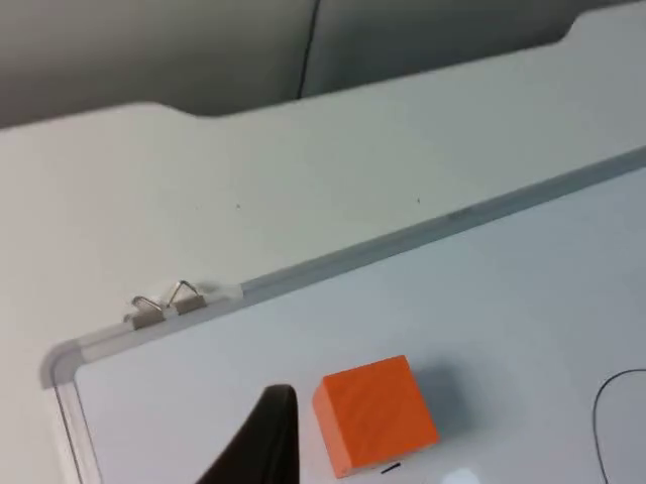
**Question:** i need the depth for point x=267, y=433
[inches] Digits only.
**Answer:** 3.6

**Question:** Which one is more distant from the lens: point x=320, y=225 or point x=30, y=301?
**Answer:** point x=320, y=225

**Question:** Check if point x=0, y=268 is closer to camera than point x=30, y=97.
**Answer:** Yes

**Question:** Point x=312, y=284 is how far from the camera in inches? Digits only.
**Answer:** 16.3

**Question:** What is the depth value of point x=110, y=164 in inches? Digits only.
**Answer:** 17.5

